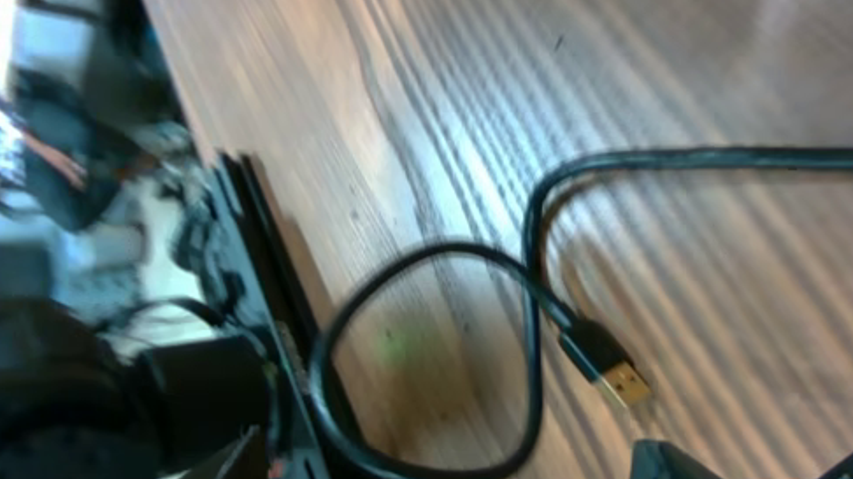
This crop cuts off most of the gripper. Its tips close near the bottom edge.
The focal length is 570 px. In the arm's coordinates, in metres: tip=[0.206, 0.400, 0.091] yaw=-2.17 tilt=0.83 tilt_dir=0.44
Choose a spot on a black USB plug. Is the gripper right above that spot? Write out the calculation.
Black USB plug: pixel (592, 348)
Spot straight below the gripper: (690, 365)
Gap right in the picture ≈ -0.030 m
Gap up in the picture ≈ 0.001 m
Picture right, in the arm's axes = (cos(yaw), sin(yaw)) = (cos(-2.17), sin(-2.17)) = (-0.564, -0.826)
Picture up, in the arm's axes = (-sin(yaw), cos(yaw)) = (0.826, -0.564)
Move = gap right × picture right + gap up × picture up = -0.030 × (-0.564, -0.826) + 0.001 × (0.826, -0.564) = (0.018, 0.024) m
Target = tip + move = (0.206, 0.400) + (0.018, 0.024) = (0.224, 0.424) m
Length of the move = √(0.018² + 0.024²) = 0.030 m
Lined up (within 0.02 m)? 0.030 ≥ 0.02, so no
